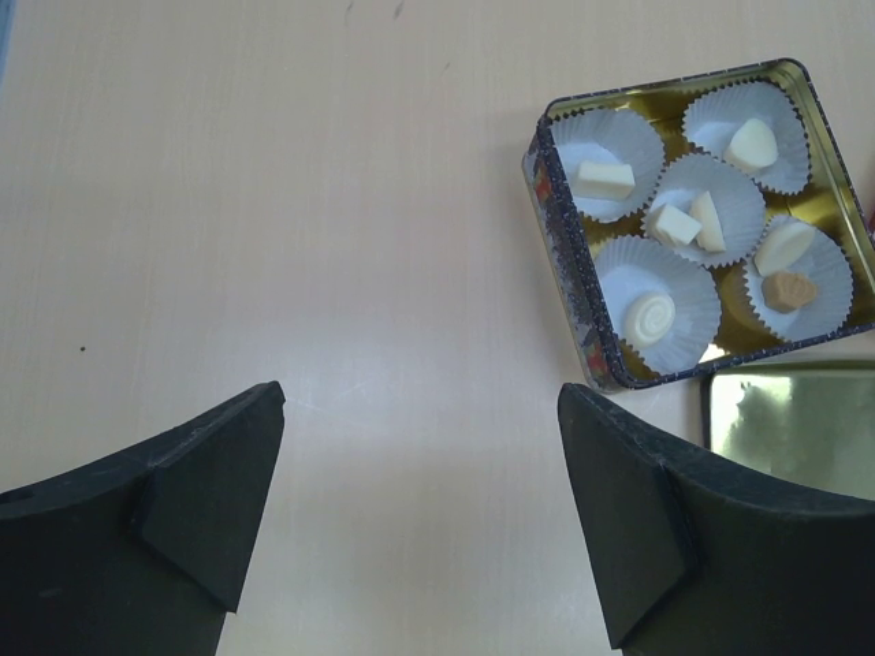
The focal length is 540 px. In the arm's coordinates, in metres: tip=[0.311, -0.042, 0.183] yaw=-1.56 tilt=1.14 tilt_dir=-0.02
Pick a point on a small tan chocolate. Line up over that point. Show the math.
Small tan chocolate: at (788, 293)
Spot straight below the gripper: (413, 433)
Gap right in the picture ≈ 0.230 m
Gap up in the picture ≈ 0.084 m
Picture right, in the arm's axes = (cos(yaw), sin(yaw)) = (cos(-1.56), sin(-1.56)) = (0.011, -1.000)
Picture up, in the arm's axes = (-sin(yaw), cos(yaw)) = (1.000, 0.011)
Move = gap right × picture right + gap up × picture up = 0.230 × (0.011, -1.000) + 0.084 × (1.000, 0.011) = (0.087, -0.229) m
Goal = tip + move = (0.311, -0.042) + (0.087, -0.229) = (0.398, -0.271) m
Distance to move = √(0.087² + (-0.229)²) = 0.245 m
Lined up before the move (within 0.02 m)? 0.245 ≥ 0.02, so no
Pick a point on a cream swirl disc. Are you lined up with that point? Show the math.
Cream swirl disc: at (648, 320)
Spot straight below the gripper: (413, 433)
Gap right in the picture ≈ 0.139 m
Gap up in the picture ≈ 0.066 m
Picture right, in the arm's axes = (cos(yaw), sin(yaw)) = (cos(-1.56), sin(-1.56)) = (0.011, -1.000)
Picture up, in the arm's axes = (-sin(yaw), cos(yaw)) = (1.000, 0.011)
Move = gap right × picture right + gap up × picture up = 0.139 × (0.011, -1.000) + 0.066 × (1.000, 0.011) = (0.068, -0.138) m
Goal = tip + move = (0.311, -0.042) + (0.068, -0.138) = (0.379, -0.180) m
Distance to move = √(0.068² + (-0.138)²) = 0.154 m
Lined up (within 0.02 m)? 0.154 ≥ 0.02, so no
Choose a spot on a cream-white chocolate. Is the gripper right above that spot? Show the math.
Cream-white chocolate: at (752, 151)
Spot straight below the gripper: (413, 433)
Gap right in the picture ≈ 0.215 m
Gap up in the picture ≈ 0.176 m
Picture right, in the arm's axes = (cos(yaw), sin(yaw)) = (cos(-1.56), sin(-1.56)) = (0.011, -1.000)
Picture up, in the arm's axes = (-sin(yaw), cos(yaw)) = (1.000, 0.011)
Move = gap right × picture right + gap up × picture up = 0.215 × (0.011, -1.000) + 0.176 × (1.000, 0.011) = (0.178, -0.213) m
Goal = tip + move = (0.311, -0.042) + (0.178, -0.213) = (0.489, -0.255) m
Distance to move = √(0.178² + (-0.213)²) = 0.278 m
Lined up (within 0.02 m)? 0.278 ≥ 0.02, so no
